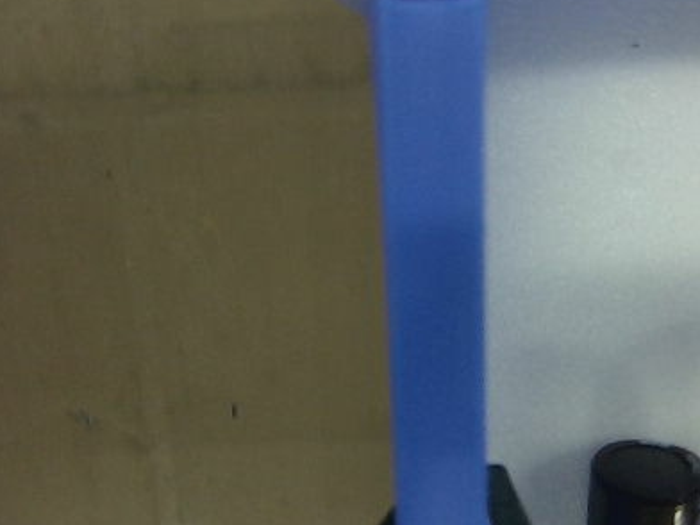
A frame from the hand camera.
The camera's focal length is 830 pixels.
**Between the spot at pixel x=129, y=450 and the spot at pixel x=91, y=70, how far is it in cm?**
15.6 cm.

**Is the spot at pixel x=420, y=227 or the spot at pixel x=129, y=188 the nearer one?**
The spot at pixel x=420, y=227.

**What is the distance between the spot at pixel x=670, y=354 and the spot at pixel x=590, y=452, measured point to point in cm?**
5.3 cm.

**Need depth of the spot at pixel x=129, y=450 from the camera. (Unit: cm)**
35.1 cm.

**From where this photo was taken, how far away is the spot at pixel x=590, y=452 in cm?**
34.1 cm.

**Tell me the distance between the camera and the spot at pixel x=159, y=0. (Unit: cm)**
28.8 cm.

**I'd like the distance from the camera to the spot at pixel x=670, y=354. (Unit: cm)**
32.7 cm.

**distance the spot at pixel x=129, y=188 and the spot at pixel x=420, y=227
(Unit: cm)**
23.3 cm.

